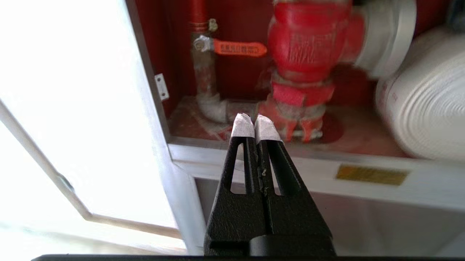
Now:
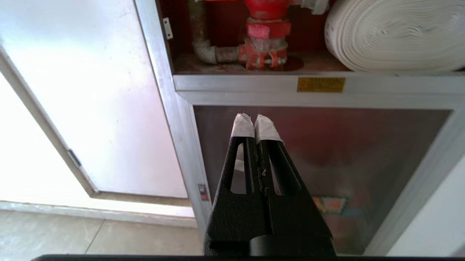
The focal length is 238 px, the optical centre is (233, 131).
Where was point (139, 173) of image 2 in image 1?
[136, 203]
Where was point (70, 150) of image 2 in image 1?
[60, 175]
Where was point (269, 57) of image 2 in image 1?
[300, 128]
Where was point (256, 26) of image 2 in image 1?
[285, 89]
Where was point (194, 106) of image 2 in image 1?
[196, 178]
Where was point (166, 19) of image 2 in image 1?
[160, 76]
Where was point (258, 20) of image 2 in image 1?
[288, 82]
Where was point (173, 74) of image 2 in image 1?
[168, 142]
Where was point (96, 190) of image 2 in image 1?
[91, 214]
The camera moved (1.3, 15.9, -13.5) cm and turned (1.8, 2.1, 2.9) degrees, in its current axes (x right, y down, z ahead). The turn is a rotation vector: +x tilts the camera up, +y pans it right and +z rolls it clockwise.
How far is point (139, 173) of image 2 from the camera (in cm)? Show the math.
Same point in image 1: (136, 203)
Lens distortion: small
Without the rotation = (136, 203) rotated by (-1.8, -2.1, -2.9) degrees = (129, 218)
Parallax in y = 218 - 173 = 45 px
Pixels from centre = 218 - 131 = 87 px
Depth = (focal length * move down - pixels from centre * move ahead) / parallax = (238 * 15.9 - 87 * (-13.5)) / 45 = (3784.2 - (-1174.5)) / 45 = 4958.7 / 45 = 110.2 cm
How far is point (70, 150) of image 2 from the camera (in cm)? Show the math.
Same point in image 1: (60, 175)
Lens distortion: small
Without the rotation = (60, 175) rotated by (-1.8, -2.1, -2.9) degrees = (48, 193)
Parallax in y = 193 - 150 = 43 px
Pixels from centre = 193 - 131 = 62 px
Depth = (focal length * move down - pixels from centre * move ahead) / parallax = (238 * 15.9 - 62 * (-13.5)) / 43 = (3784.2 - (-837)) / 43 = 4621.2 / 43 = 107.5 cm
